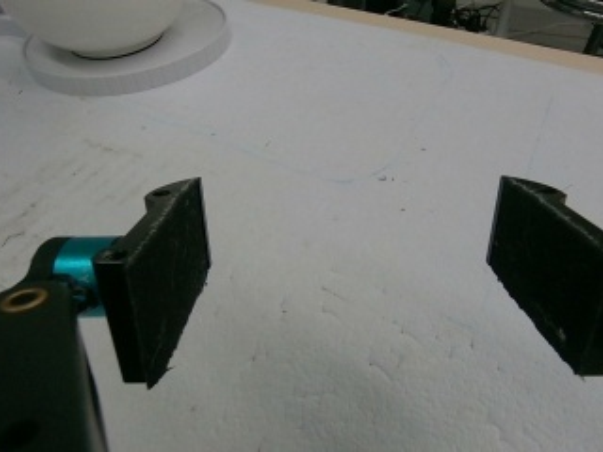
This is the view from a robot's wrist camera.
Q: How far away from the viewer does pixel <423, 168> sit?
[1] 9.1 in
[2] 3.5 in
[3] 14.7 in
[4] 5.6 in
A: 1
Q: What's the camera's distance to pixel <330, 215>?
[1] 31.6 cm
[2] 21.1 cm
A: 2
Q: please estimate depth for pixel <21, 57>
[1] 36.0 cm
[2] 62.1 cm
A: 1
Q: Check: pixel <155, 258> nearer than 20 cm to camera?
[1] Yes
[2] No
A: 1
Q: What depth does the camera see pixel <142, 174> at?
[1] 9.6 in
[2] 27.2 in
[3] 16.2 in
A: 1
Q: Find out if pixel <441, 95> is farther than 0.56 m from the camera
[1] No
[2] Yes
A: 1
